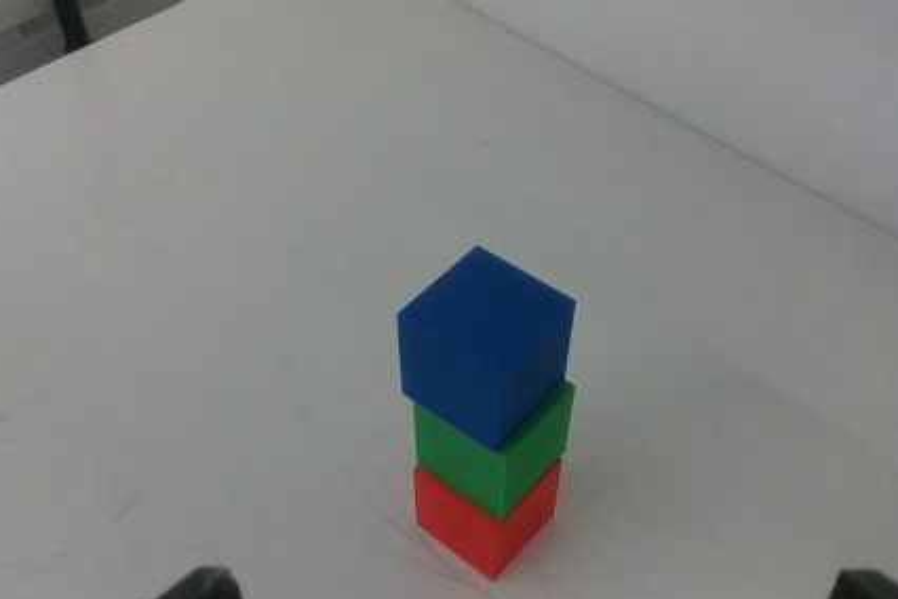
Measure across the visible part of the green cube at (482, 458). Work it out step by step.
True size ≈ 6.4 cm
Edge pixels: (425, 468), (564, 446)
Apparent size = √((564 - 425)² + (468 - 446)²) = 141 px
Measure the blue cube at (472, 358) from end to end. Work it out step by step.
True size ≈ 6.7 cm
Edge pixels: (437, 413), (526, 275)
Apparent size = √((526 - 437)² + (413 - 275)²) = 164 px
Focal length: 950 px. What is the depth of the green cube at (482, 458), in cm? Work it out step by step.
Distance = focal length · true size / apparent size = 950 · 6.4 / 141 = 43.1 cm
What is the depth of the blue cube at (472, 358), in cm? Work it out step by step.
Distance = focal length · true size / apparent size = 950 · 6.7 / 164 = 38.8 cm
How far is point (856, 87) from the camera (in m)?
0.588
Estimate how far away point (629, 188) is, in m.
0.646
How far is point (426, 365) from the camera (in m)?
0.375
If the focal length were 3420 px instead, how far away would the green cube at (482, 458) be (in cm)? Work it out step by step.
Distance = focal length · true size / apparent size = 3420 · 6.4 / 141 = 155.2 cm
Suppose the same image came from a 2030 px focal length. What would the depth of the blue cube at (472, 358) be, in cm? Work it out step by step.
Distance = focal length · true size / apparent size = 2030 · 6.7 / 164 = 82.9 cm
